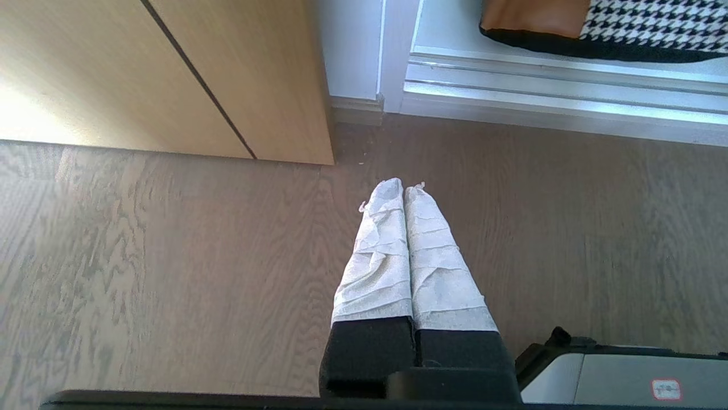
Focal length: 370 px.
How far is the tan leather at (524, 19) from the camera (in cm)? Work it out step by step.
True size: about 18.4 cm
Opposite edges: (482, 19), (585, 19)
Size in pixels = 585 - 482 = 103 px
Depth = focal length * true size / size in pixels = 370 * 18.4 / 103 = 66.1 cm
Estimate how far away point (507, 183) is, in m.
0.762
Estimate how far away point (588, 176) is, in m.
0.770
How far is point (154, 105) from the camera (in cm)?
55.5
